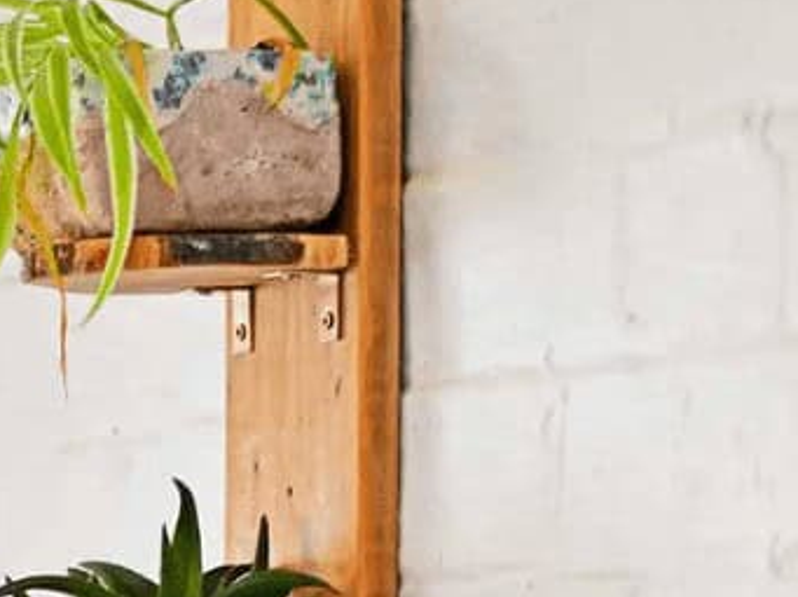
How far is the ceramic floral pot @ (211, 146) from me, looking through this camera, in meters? About 2.30 metres.
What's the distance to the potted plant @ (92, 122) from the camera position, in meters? About 2.27 metres.
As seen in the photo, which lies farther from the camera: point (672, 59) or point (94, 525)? Point (94, 525).
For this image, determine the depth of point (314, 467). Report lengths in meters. About 2.35 metres.
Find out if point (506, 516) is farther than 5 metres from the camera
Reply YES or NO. NO.
